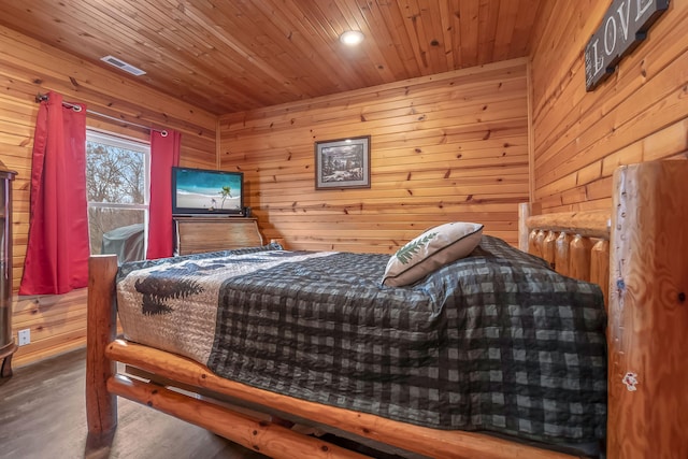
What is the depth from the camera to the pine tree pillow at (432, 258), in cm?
115.5
